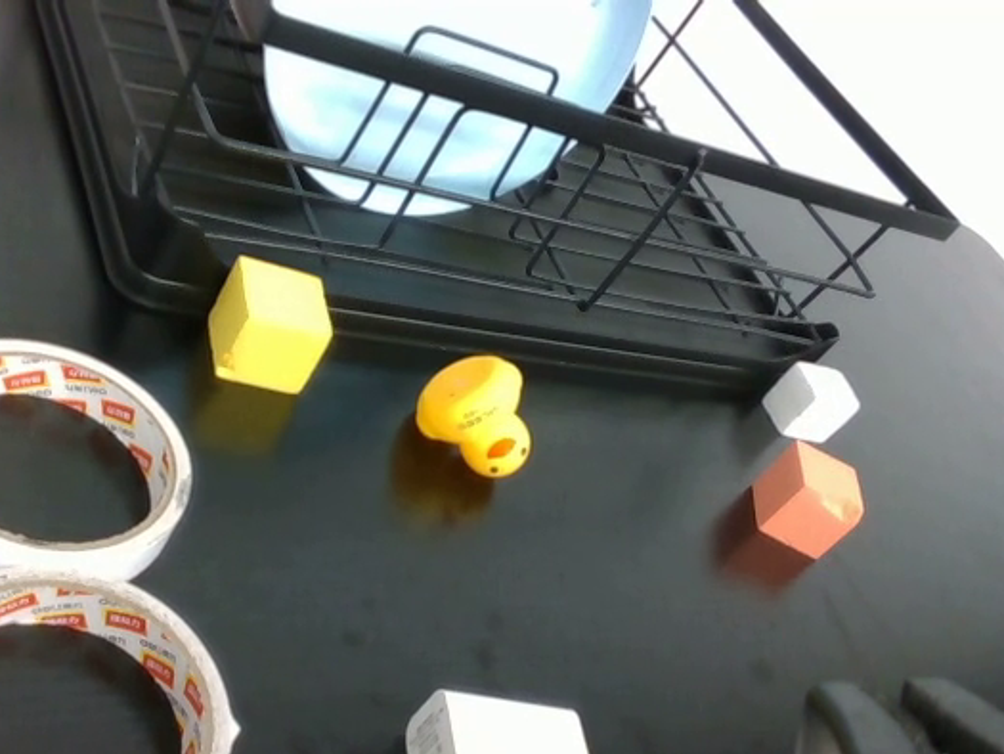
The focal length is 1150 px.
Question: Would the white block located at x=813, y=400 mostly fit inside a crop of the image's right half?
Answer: Yes

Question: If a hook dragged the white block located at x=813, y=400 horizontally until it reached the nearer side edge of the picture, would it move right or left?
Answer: Right

